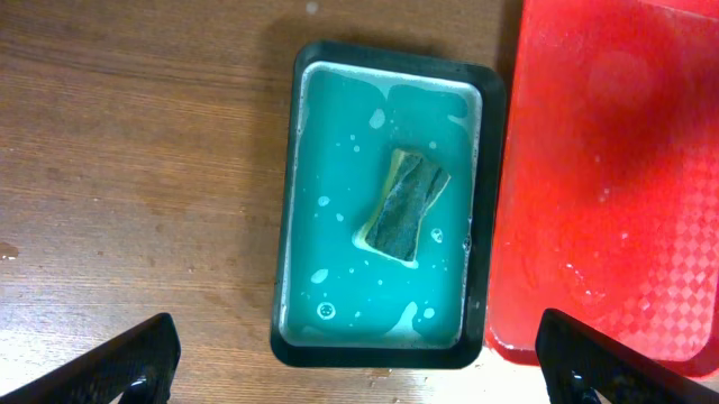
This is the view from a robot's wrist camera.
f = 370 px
* **fingertip advance needed to reach the sponge near (416, 183):** 23.6 centimetres.
* **the sponge near (416, 183) sideways distance from gripper:** Right 5.0 centimetres.
